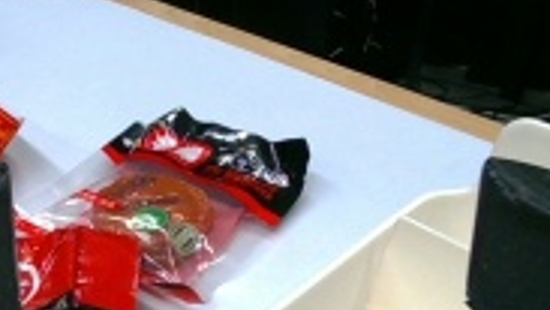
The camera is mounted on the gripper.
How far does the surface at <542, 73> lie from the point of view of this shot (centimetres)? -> Depth: 214.9 centimetres.
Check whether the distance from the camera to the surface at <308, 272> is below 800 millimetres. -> yes
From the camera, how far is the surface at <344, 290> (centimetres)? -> 26.0 centimetres.
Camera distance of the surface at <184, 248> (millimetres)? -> I'd estimate 308 millimetres.
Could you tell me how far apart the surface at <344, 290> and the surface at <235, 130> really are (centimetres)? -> 17.3 centimetres or so.
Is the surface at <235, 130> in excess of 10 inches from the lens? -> yes
